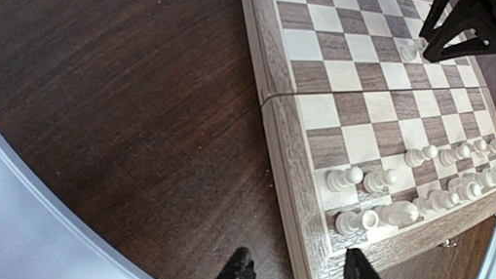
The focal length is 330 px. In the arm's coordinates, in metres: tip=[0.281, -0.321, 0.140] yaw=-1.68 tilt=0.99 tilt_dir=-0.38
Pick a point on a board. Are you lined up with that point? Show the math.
Board: pixel (342, 101)
Where the gripper would land if it went straight down: (224, 258)
Offset right in the image: about 0.079 m
Offset up in the image: about 0.121 m
Image right, in the arm's axes = (cos(yaw), sin(yaw)) = (cos(-1.68), sin(-1.68)) = (-0.109, -0.994)
Image up, in the arm's axes = (-sin(yaw), cos(yaw)) = (0.994, -0.109)
Move = offset right * image right + offset up * image up = 0.079 * (-0.109, -0.994) + 0.121 * (0.994, -0.109) = (0.112, -0.092) m
Goal = tip + move = (0.281, -0.321) + (0.112, -0.092) = (0.393, -0.413) m
Distance to move = sqrt(0.112^2 + (-0.092)^2) = 0.145 m
Lined up (within 0.02 m)? 0.145 >= 0.02, so no
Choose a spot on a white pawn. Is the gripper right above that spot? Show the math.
White pawn: pixel (340, 180)
Where the gripper would land if it went straight down: (224, 258)
Offset right in the image: about 0.069 m
Offset up in the image: about 0.054 m
Image right, in the arm's axes = (cos(yaw), sin(yaw)) = (cos(-1.68), sin(-1.68)) = (-0.109, -0.994)
Image up, in the arm's axes = (-sin(yaw), cos(yaw)) = (0.994, -0.109)
Move = offset right * image right + offset up * image up = 0.069 * (-0.109, -0.994) + 0.054 * (0.994, -0.109) = (0.046, -0.074) m
Goal = tip + move = (0.281, -0.321) + (0.046, -0.074) = (0.327, -0.395) m
Distance to move = sqrt(0.046^2 + (-0.074)^2) = 0.087 m
Lined up (within 0.02 m)? 0.087 >= 0.02, so no
